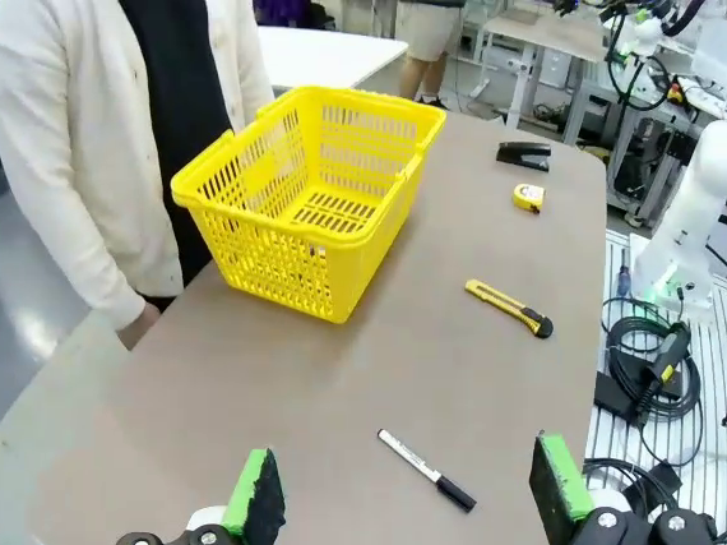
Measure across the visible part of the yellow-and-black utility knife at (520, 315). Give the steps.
Physical size ~ 14.4 cm
Edges: (465, 284), (551, 332)
Apparent size = sqrt((551 - 465)**2 + (332 - 284)**2) = 98 px
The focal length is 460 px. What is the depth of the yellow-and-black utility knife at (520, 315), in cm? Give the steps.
Distance from the camera = focal length * physical size / apparent size = 460 * 14.4 / 98 = 67.6 cm
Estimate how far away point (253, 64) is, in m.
0.684
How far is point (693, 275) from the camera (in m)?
0.855
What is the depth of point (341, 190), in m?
0.795
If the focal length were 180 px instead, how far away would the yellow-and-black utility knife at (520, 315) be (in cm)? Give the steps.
Distance from the camera = focal length * physical size / apparent size = 180 * 14.4 / 98 = 26.4 cm
